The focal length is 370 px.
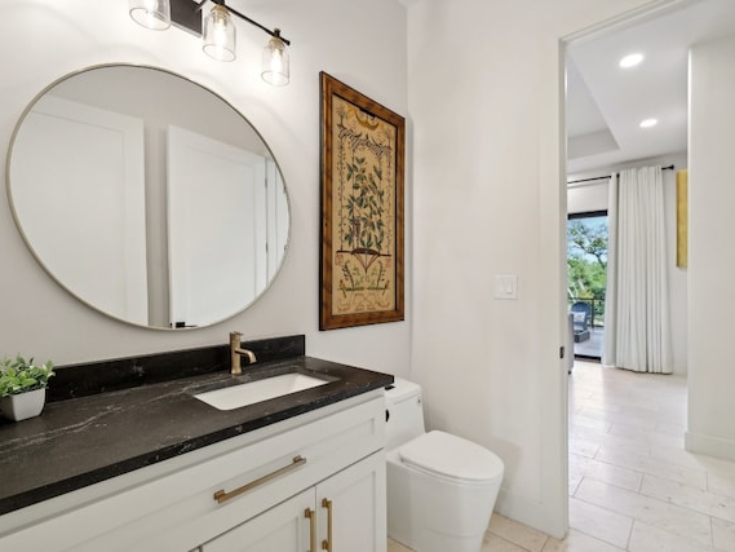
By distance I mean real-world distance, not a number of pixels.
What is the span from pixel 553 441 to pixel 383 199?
59.2 inches

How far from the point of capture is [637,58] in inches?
111

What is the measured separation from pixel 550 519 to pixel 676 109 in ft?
12.9

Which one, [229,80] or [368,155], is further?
[368,155]

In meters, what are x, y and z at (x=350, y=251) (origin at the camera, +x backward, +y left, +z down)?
(-1.96, 0.09, -0.13)

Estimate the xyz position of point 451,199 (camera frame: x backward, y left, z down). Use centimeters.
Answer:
(-214, -49, -44)

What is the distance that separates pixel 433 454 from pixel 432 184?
1472 millimetres

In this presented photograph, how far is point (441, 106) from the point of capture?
2173 mm

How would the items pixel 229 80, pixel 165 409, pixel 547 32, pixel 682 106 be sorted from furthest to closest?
pixel 682 106 > pixel 547 32 > pixel 229 80 > pixel 165 409

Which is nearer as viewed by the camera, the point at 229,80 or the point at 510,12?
the point at 229,80

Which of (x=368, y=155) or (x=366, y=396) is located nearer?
(x=366, y=396)

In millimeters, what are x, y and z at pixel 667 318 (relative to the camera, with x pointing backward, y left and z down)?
(-4586, -3778, 537)

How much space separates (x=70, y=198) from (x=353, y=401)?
1059 millimetres

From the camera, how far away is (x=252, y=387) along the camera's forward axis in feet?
4.46

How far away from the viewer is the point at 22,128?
3.47 ft

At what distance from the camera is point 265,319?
161cm

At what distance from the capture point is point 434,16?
221 centimetres

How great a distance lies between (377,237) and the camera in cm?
210

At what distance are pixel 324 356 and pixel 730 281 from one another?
2.75 m

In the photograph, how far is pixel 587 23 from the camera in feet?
5.43

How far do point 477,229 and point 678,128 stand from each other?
143 inches

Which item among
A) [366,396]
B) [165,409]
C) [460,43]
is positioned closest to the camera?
[165,409]

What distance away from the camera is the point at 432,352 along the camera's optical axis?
88.7 inches
